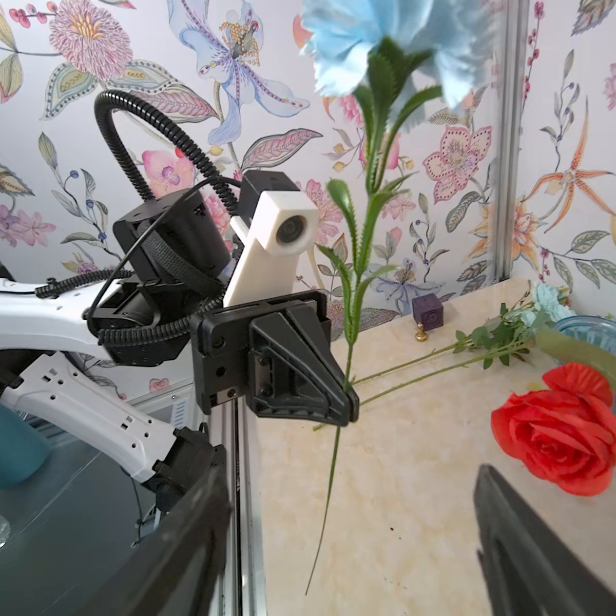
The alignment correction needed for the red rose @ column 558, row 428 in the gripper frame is 14.1 cm to the right and 9.3 cm down.
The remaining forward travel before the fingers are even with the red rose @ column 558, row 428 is 11.1 cm.
